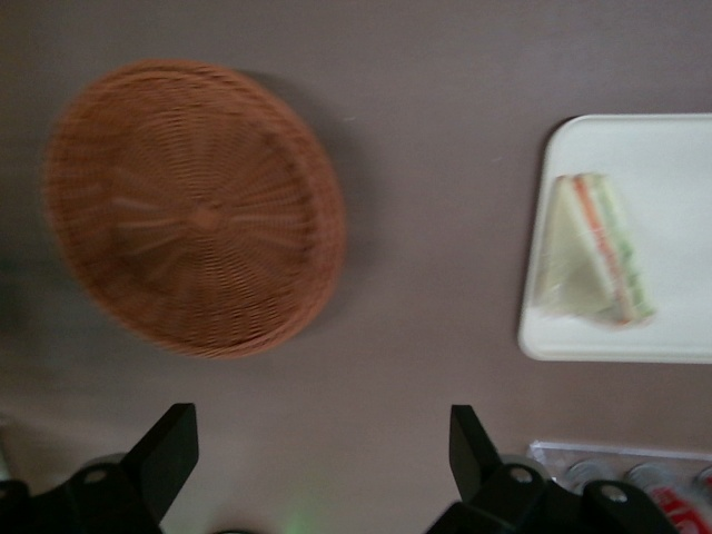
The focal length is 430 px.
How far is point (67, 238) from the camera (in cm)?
43.5
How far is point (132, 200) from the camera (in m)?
0.452
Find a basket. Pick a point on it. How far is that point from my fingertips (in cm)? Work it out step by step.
Where the fingertips would meet: at (326, 411), depth ≈ 16.3 cm
Basket: at (195, 206), depth ≈ 45.0 cm
Ahead = object depth - fingertip depth = 45.0 - 16.3 = 28.7 cm
Right of the fingertips ≈ -15.9 cm
Down from the fingertips ≈ -12.2 cm
Total distance = sqrt(ahead^2 + right^2 + down^2) = sqrt(28.7^2 + (-15.9)^2 + (-12.2)^2) = 35.0 cm
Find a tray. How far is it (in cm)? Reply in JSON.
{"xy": [668, 345], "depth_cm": 48.8}
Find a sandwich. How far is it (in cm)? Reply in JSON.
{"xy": [590, 249], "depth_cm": 44.8}
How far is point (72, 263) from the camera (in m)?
0.441
